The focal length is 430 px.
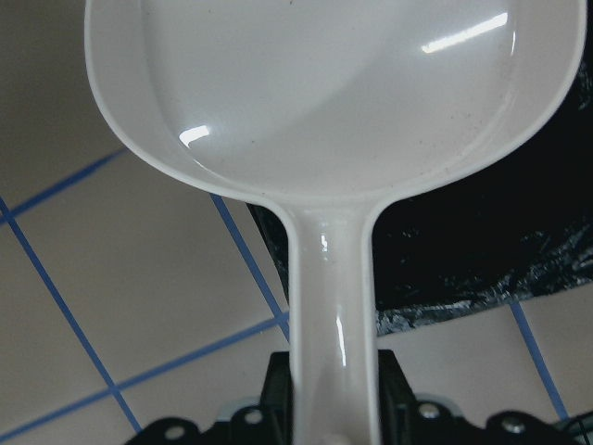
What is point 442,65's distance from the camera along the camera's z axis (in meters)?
0.22

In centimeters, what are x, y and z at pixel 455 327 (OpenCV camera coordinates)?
(16.3, 10.9, 44.7)

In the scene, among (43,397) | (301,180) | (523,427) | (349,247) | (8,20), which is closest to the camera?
(523,427)

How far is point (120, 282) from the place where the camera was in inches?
19.52

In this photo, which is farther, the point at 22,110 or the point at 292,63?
the point at 22,110

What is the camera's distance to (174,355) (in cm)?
50.0

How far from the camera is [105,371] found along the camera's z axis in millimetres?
514

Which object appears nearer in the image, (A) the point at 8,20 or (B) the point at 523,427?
(B) the point at 523,427

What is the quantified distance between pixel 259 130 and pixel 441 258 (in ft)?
0.64

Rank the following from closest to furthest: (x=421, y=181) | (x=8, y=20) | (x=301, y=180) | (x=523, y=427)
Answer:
(x=523, y=427) → (x=421, y=181) → (x=301, y=180) → (x=8, y=20)

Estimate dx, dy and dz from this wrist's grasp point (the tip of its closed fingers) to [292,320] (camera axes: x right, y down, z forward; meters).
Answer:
(-0.014, -0.021, 0.001)

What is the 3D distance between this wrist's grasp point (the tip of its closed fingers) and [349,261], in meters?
0.04

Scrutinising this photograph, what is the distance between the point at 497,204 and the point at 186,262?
1.054 ft

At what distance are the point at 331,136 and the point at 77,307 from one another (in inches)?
16.60

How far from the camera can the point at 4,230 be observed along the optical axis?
0.51 meters

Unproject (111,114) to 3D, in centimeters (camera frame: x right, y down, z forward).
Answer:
(-8.2, -4.7, 18.9)

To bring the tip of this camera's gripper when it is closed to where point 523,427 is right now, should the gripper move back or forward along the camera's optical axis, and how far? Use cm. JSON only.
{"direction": "back", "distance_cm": 5.9}

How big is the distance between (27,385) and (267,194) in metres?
0.51

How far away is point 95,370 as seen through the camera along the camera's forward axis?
0.52 metres

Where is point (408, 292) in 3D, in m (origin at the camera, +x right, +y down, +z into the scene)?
(0.090, 0.058, 0.356)

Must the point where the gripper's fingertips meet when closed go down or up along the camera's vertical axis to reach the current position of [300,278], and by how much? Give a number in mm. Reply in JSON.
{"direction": "up", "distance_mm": 36}

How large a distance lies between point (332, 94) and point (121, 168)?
33.4 centimetres

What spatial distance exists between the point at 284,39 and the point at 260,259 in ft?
0.91

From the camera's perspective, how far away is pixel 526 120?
190mm

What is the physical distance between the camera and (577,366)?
43.0cm

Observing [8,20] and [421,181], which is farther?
[8,20]

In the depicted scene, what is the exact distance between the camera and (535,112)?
7.41 inches
